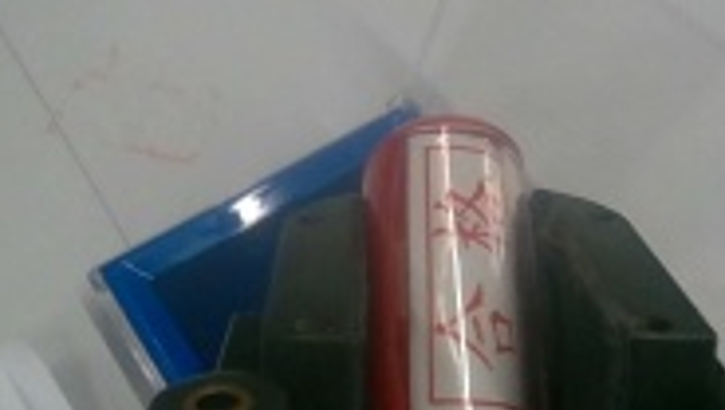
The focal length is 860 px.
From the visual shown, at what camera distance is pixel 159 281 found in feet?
0.600

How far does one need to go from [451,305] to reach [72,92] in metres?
0.180

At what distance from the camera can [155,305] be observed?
17.9cm

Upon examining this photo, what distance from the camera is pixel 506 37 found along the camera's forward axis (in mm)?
216

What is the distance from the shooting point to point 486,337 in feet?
0.287

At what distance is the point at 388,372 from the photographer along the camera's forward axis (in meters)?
0.087

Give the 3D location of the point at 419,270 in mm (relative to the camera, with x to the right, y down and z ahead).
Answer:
(6, 7, 92)

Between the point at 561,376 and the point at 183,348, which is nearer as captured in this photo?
the point at 561,376

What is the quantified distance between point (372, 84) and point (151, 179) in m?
0.065

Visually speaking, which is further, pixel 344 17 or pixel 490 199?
pixel 344 17

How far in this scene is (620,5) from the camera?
182 millimetres

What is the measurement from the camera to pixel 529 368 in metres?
0.088

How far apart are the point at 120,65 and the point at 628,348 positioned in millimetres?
202

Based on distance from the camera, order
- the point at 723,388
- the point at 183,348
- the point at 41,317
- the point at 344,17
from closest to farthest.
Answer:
the point at 723,388
the point at 183,348
the point at 41,317
the point at 344,17

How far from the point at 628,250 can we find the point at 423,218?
0.022m

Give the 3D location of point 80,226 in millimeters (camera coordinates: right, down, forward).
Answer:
(-69, 5, 212)

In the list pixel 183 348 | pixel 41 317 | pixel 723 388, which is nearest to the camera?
pixel 723 388

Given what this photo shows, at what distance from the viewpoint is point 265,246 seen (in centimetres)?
18.7

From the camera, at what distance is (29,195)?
21.8 cm

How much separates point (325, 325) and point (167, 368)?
0.332 feet

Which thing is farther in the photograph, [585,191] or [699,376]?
[585,191]

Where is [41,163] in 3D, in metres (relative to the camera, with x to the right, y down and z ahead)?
(-0.084, -0.011, 0.224)

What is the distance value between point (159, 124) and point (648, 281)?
173 millimetres
